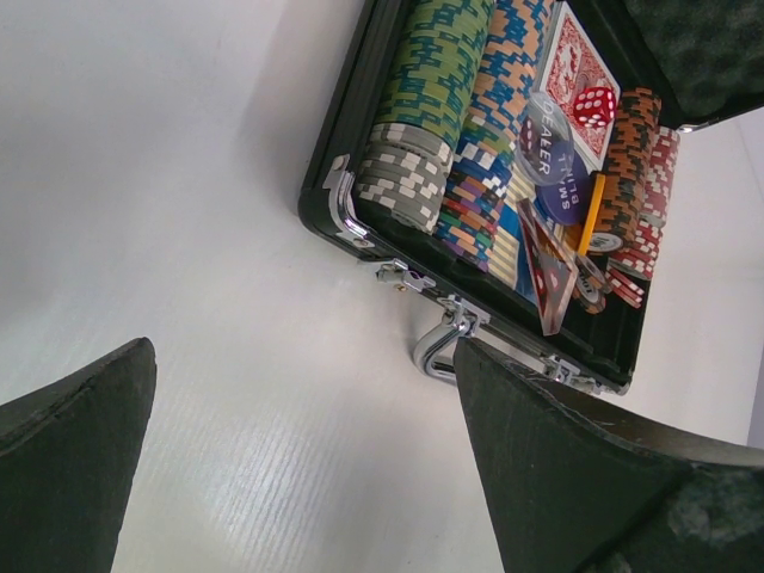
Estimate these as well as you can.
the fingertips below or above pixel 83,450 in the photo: Above.
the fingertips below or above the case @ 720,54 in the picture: Below.
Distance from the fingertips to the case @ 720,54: 37.4 centimeters.
